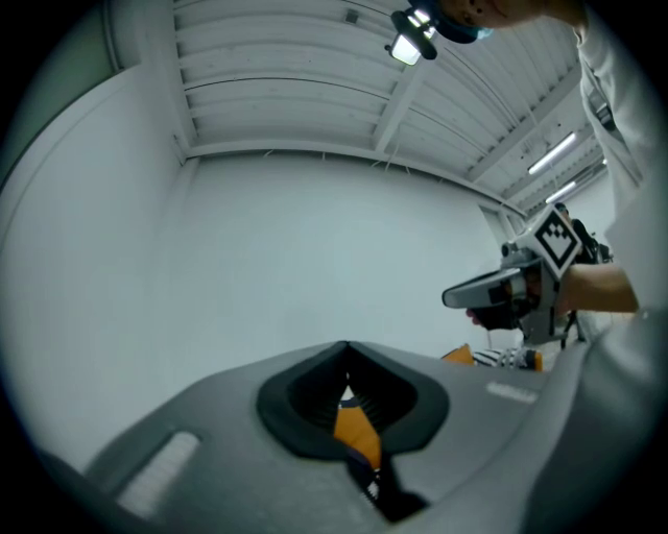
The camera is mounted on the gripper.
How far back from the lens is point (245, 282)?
around 35.9 inches
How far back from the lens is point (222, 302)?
around 32.6 inches
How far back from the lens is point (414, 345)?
around 42.0 inches
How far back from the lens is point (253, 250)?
around 38.9 inches
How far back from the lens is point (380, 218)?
around 54.0 inches
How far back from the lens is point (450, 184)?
around 81.6 inches
